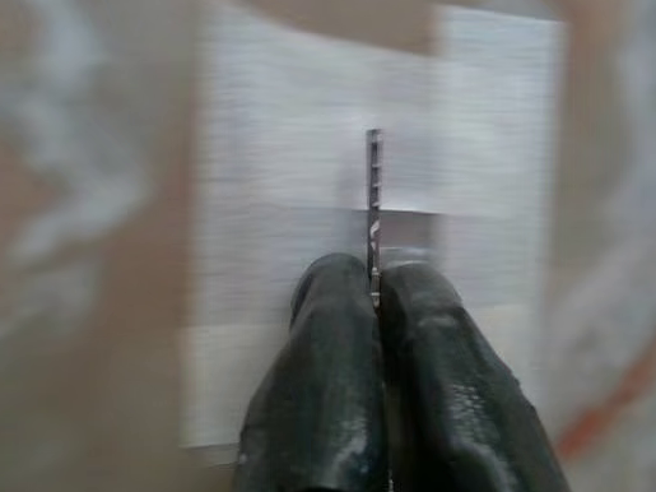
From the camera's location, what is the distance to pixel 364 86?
109mm

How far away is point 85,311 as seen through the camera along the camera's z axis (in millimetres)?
99

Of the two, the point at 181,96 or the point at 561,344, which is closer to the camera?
the point at 181,96

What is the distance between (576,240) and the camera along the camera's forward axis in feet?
0.47

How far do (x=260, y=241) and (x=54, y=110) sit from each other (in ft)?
0.14

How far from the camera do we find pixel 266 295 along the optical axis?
111 millimetres

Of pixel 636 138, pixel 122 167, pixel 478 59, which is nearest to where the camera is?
pixel 122 167

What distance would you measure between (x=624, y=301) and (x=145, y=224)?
0.468ft

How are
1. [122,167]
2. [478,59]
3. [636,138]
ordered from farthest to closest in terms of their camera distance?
[636,138] → [478,59] → [122,167]

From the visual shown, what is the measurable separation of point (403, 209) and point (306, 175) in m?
0.03

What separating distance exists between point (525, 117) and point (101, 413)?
117mm

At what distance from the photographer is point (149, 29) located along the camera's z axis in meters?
0.09

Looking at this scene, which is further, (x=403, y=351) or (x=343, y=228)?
(x=343, y=228)

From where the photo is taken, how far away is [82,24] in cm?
8.8

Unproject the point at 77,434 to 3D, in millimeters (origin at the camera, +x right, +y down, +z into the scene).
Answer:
(-51, 38, 103)

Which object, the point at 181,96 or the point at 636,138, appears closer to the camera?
the point at 181,96

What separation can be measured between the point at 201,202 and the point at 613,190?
0.11 m

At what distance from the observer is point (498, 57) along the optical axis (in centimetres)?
11.9

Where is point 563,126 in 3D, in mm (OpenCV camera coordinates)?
(60, -31, 132)

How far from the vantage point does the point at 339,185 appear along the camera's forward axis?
111mm

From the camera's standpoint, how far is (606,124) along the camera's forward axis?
5.42 inches

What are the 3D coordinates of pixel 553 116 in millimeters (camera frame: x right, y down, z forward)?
(57, -33, 129)
